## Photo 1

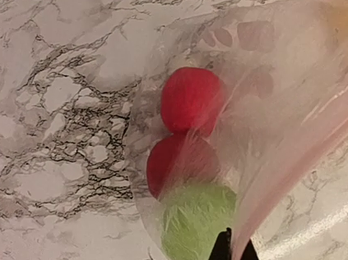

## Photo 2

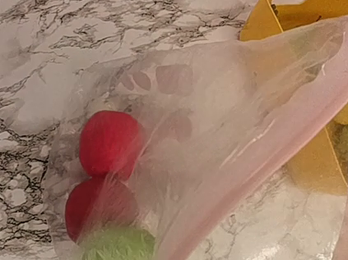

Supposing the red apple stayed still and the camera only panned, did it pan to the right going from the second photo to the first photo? no
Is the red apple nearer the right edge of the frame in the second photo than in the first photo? no
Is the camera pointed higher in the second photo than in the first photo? yes
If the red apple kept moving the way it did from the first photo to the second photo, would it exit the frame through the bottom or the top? the bottom
